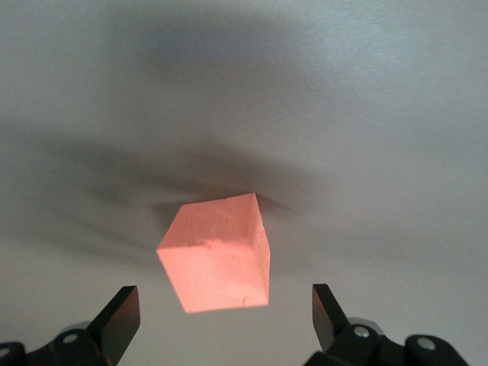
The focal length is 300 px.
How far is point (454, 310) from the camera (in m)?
0.28
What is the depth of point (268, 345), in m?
0.33
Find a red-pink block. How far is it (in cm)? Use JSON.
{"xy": [214, 247], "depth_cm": 18.7}
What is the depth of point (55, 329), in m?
0.35
